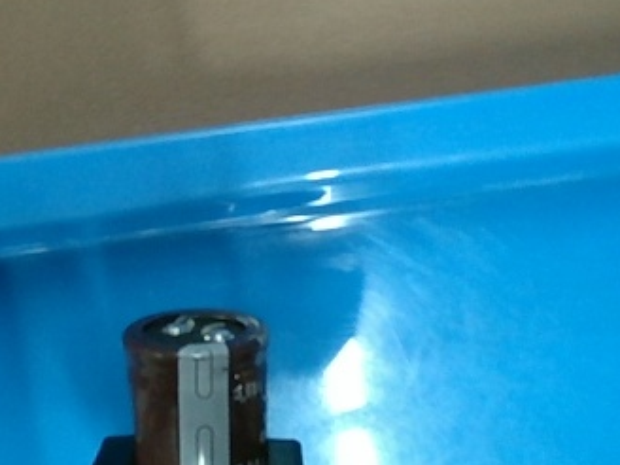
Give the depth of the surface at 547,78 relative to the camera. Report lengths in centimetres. about 17.8 centimetres
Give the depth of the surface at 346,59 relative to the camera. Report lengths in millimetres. about 170 millimetres
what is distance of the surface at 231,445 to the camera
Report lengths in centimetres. about 14.1 centimetres
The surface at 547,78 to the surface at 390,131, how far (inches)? about 2.3 inches
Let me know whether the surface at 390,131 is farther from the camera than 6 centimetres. yes
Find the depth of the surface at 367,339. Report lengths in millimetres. about 182 millimetres
